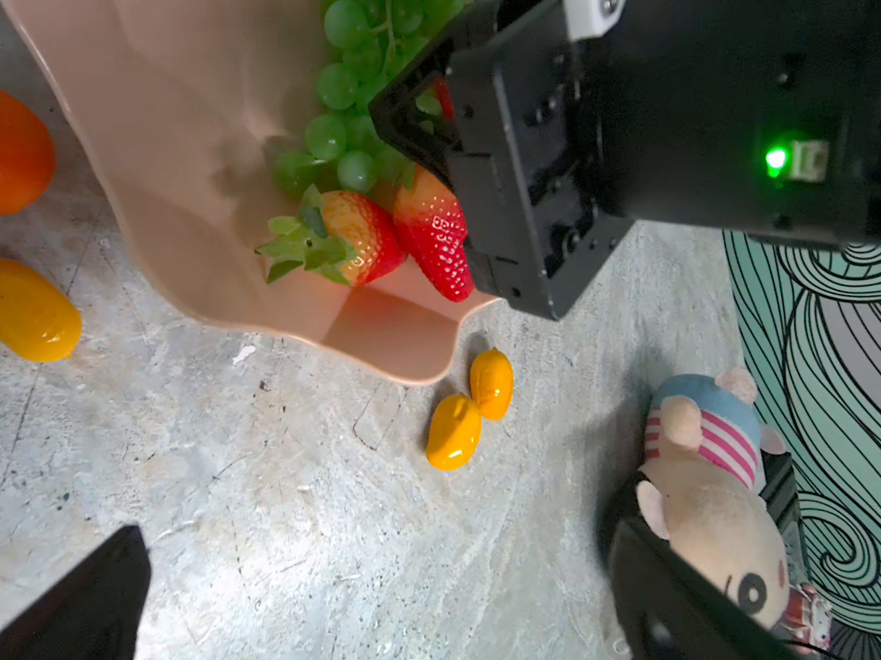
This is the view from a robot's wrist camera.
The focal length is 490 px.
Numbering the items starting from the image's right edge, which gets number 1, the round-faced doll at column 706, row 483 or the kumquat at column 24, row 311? the round-faced doll
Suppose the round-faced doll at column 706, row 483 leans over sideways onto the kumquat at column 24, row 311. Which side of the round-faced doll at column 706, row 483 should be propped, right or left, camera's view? left
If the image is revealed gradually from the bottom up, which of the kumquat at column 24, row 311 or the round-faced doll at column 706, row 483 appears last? the kumquat
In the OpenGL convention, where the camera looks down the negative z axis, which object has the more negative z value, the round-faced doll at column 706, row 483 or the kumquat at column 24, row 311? the round-faced doll
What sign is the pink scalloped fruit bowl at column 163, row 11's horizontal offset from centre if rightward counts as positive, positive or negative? negative
